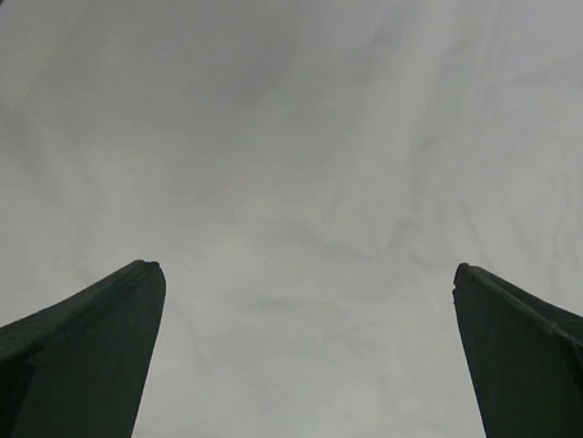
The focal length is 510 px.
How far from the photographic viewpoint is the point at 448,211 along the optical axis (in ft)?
0.877

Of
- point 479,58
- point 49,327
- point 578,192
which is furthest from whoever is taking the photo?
point 578,192

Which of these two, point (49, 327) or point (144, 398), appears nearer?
point (49, 327)

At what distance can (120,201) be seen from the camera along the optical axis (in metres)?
0.212

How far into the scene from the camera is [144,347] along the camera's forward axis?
136 mm

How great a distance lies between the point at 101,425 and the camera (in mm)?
109

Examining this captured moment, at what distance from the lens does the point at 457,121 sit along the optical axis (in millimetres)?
246

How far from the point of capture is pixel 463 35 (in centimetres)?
22.8

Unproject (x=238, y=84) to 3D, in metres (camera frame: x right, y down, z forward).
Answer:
(-0.021, -0.055, 0.207)

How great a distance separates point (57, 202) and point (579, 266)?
307 mm

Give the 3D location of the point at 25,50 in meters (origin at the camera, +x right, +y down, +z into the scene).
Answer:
(-0.093, -0.059, 0.180)

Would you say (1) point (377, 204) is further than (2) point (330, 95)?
Yes

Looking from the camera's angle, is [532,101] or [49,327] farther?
[532,101]

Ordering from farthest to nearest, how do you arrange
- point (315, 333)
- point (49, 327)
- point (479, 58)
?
point (315, 333)
point (479, 58)
point (49, 327)

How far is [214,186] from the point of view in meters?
0.222

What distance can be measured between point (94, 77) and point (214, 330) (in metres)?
0.129

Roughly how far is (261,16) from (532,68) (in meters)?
0.142

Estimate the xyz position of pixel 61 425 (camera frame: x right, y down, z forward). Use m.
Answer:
(-0.041, 0.037, 0.093)

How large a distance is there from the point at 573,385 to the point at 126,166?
177 millimetres

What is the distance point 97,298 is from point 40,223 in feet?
0.362

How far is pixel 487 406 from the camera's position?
12.0cm

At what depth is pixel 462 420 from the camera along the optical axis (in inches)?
13.68

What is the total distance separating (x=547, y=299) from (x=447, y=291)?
0.086 metres
